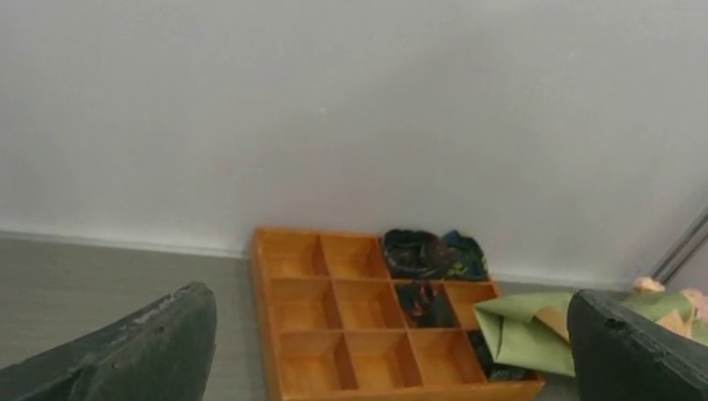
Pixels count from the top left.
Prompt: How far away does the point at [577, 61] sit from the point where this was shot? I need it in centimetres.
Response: 73.7 cm.

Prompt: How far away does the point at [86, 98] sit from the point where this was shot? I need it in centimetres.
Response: 65.7 cm.

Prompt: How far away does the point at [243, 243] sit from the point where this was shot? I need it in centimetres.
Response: 82.3 cm.

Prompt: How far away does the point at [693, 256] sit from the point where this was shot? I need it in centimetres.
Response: 100.5 cm.

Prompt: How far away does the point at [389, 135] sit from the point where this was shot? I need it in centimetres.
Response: 76.1 cm.

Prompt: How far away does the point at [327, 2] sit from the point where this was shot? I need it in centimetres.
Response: 63.6 cm.

